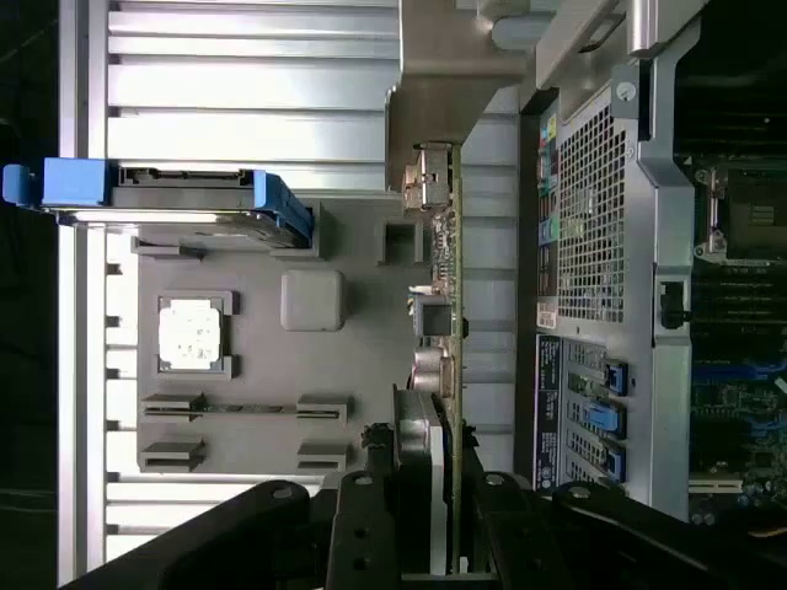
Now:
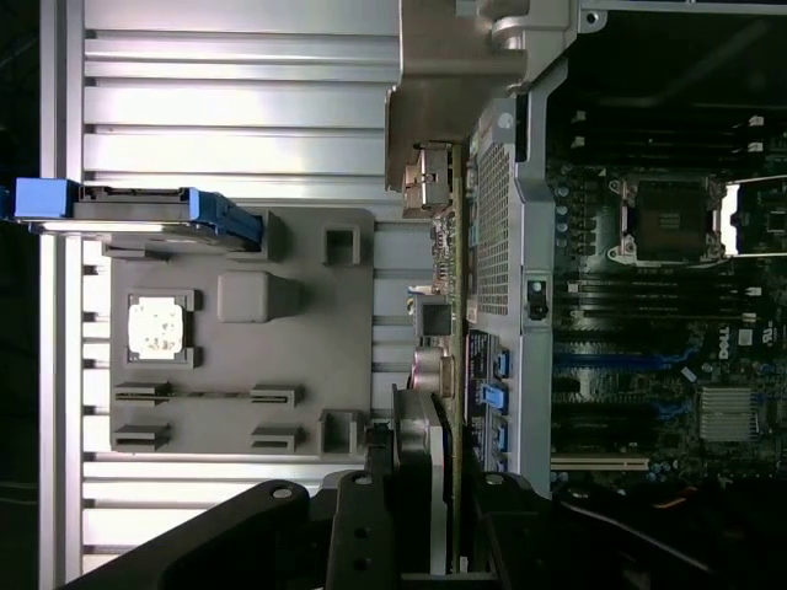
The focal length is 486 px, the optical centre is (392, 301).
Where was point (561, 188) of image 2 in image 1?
hidden
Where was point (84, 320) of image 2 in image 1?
[107, 324]
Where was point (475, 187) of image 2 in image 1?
[549, 177]
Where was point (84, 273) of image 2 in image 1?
[107, 272]
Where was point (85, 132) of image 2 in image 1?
[109, 115]
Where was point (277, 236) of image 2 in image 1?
[326, 232]
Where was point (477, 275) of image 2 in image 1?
[555, 276]
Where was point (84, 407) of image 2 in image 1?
[107, 422]
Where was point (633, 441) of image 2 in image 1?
[722, 460]
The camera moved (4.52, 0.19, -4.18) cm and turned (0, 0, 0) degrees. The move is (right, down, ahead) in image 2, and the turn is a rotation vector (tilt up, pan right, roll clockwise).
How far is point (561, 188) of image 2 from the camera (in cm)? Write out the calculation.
Match in image 1: hidden, so can't triangulate
Depth: about 38.9 cm
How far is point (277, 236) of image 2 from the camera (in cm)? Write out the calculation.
Match in image 1: (326, 232)
Lens distortion: small
Without the rotation = (326, 232) rotated by (0, 0, 0) degrees = (326, 232)
Shift in x = 326 - 277 = 49 px
Pixels from centre = 326 - 392 = -66 px
Depth = (focal length * move right - pixels from centre * move ahead) / shift = (486 * 4.52 - (-66) * (-4.18)) / 49 = (2196.72 - 275.88) / 49 = 1920.84 / 49 = 39.2 cm
